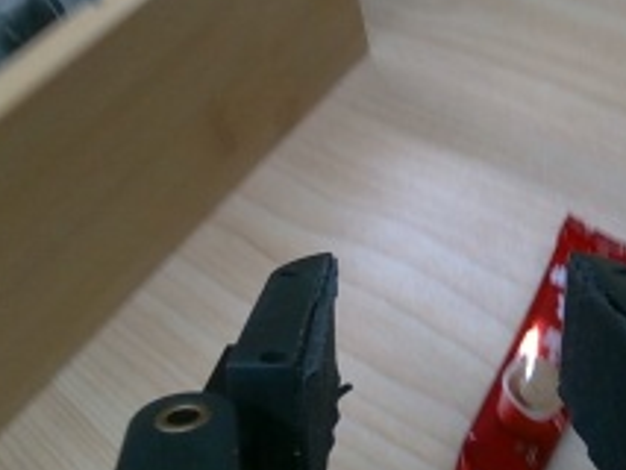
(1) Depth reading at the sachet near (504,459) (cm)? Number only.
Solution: 14.4
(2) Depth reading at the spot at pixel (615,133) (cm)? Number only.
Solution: 19.8
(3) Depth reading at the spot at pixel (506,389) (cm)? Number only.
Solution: 15.1
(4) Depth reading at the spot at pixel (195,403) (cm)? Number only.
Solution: 7.1
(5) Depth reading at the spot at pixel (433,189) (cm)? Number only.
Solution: 20.3
